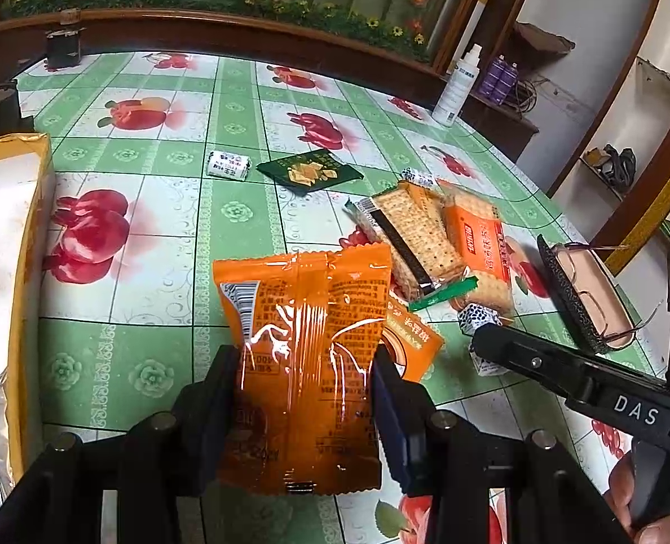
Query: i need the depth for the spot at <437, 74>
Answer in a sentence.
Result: Along the camera's viewing axis, the spot at <437, 74> is 124.2 centimetres out.
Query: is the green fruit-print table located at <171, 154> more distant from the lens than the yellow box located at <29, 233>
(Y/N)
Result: Y
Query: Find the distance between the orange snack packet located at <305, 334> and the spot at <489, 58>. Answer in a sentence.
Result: The straight-line distance between the orange snack packet located at <305, 334> and the spot at <489, 58> is 162.2 centimetres.
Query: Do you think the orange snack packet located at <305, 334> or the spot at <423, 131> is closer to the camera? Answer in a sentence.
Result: Between the orange snack packet located at <305, 334> and the spot at <423, 131>, the one that comes first in depth is the orange snack packet located at <305, 334>.
